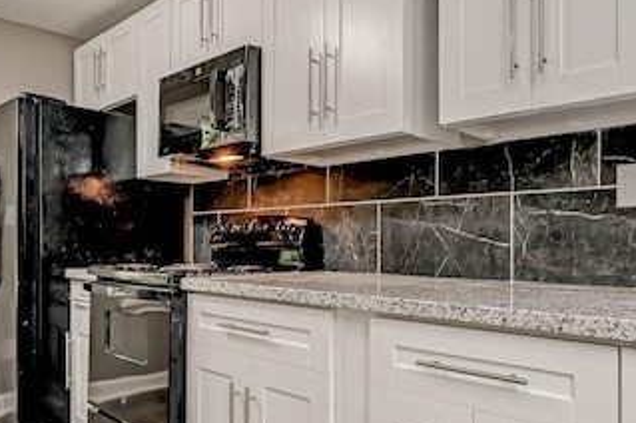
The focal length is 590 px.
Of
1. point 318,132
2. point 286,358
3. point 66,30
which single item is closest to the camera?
point 286,358

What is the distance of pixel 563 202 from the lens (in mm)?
1737

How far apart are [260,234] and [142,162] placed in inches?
34.1

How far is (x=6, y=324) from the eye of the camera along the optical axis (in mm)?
3247

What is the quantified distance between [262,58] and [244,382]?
1244mm

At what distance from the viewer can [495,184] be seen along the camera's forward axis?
1.93 metres

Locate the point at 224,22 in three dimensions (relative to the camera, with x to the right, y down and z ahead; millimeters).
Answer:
(-384, -818, 2628)

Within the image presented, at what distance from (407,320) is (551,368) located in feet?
1.28

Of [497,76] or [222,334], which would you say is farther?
[222,334]

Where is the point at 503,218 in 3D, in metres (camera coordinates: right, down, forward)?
(0.63, 0.02, 1.91)

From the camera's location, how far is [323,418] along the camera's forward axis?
1645mm

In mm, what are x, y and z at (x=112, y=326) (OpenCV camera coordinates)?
(-801, 459, 2586)

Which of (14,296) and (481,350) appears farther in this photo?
(14,296)

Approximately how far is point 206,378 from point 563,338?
1.36 m

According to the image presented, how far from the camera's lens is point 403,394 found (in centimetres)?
142

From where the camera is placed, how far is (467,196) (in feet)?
6.64

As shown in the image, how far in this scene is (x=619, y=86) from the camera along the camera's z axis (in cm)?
130

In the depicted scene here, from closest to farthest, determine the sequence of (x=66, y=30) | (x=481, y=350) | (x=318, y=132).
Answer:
(x=481, y=350), (x=318, y=132), (x=66, y=30)

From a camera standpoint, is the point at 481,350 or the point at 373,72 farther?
the point at 373,72

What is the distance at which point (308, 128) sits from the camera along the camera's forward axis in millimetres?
2204

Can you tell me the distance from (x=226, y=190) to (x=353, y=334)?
183 cm

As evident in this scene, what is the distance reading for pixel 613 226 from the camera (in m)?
1.61

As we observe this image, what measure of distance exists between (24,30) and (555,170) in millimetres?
3491
